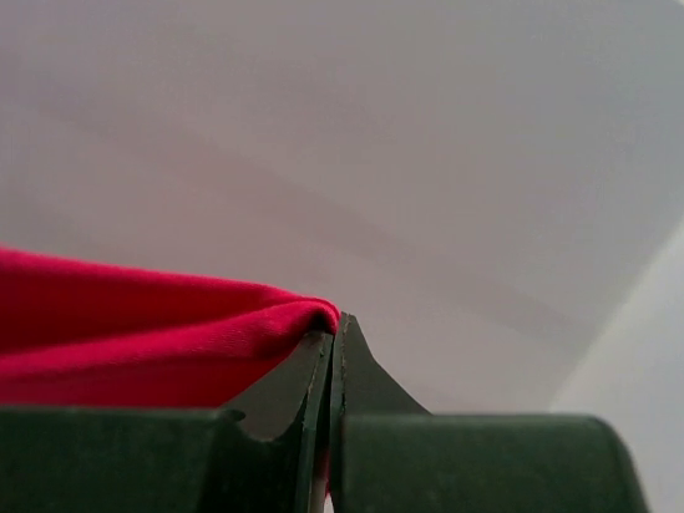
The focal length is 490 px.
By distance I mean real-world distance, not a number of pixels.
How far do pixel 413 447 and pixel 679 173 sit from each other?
2.459 ft

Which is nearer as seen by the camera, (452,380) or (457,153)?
(457,153)

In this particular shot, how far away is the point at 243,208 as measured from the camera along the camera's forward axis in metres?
0.63

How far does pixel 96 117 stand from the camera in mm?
588

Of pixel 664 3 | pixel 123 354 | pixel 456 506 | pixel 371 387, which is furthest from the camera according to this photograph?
pixel 664 3

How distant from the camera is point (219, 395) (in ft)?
0.49

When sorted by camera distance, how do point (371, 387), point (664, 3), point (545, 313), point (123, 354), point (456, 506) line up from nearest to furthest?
point (456, 506)
point (371, 387)
point (123, 354)
point (664, 3)
point (545, 313)

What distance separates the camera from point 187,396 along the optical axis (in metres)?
0.15

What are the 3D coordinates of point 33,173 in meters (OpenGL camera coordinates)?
(-0.379, 0.101, -0.607)

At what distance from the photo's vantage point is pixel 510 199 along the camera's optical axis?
63.2 cm

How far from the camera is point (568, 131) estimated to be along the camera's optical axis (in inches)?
23.85

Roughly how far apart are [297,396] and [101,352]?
3.82 inches

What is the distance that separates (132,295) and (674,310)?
67.5 cm

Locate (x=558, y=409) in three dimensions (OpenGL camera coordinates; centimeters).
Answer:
(32.4, -22.8, -71.0)

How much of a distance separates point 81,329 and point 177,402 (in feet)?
0.13

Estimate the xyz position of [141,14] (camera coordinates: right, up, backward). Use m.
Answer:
(-0.223, 0.270, -0.553)

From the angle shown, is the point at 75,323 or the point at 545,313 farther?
the point at 545,313

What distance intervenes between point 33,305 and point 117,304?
2.7 cm

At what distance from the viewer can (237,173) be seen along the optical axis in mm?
613

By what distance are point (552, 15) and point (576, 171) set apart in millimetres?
189

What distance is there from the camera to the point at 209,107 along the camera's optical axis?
0.59 metres

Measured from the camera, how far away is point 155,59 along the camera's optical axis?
1.865 ft

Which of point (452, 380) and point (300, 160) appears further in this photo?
point (452, 380)
